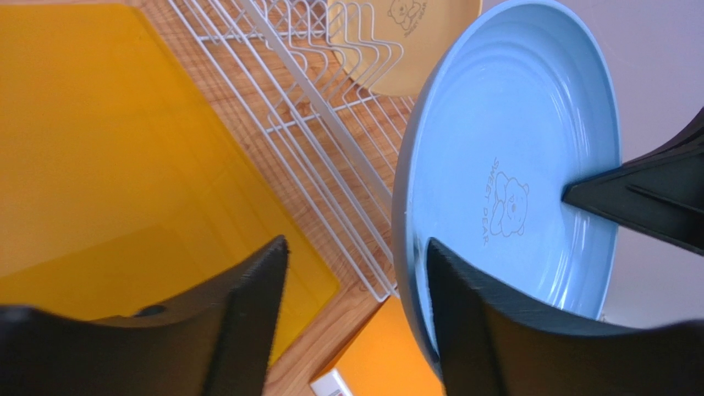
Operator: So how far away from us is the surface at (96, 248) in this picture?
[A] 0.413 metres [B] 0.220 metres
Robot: B
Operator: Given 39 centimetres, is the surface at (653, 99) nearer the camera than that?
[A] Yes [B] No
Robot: B
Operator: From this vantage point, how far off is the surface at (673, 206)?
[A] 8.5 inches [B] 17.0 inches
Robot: A
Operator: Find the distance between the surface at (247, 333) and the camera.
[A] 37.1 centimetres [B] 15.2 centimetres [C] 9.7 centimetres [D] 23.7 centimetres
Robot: C
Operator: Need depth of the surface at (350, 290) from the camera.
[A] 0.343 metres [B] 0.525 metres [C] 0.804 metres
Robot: A
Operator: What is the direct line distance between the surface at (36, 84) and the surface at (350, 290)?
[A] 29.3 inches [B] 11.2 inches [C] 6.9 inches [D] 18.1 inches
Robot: B
